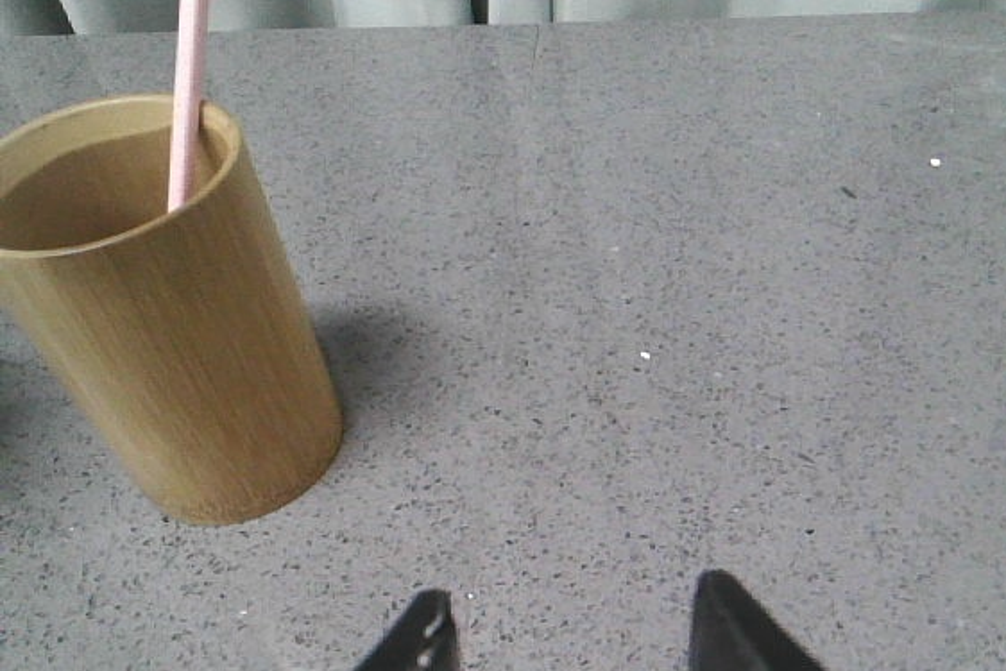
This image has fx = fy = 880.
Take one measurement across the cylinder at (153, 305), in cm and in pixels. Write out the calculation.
Physical size: about 14.6 cm
Edges: (82, 106), (230, 522)
Apparent size = sqrt((230 - 82)^2 + (522 - 106)^2) = 442 px
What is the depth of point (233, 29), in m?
0.594
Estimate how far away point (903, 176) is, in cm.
45.2
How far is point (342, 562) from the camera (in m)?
0.314
